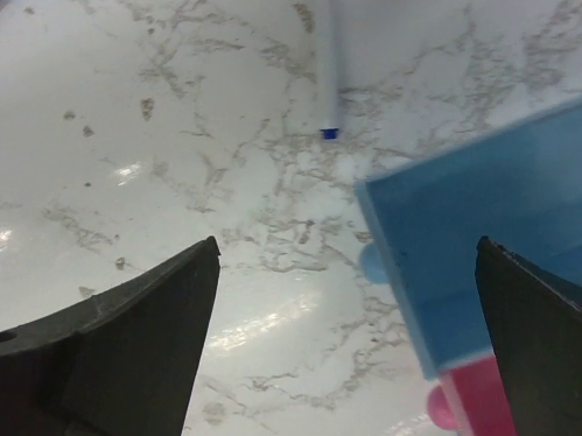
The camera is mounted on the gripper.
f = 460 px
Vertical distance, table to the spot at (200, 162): 0 centimetres
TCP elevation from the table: 8 centimetres
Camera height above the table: 23 centimetres
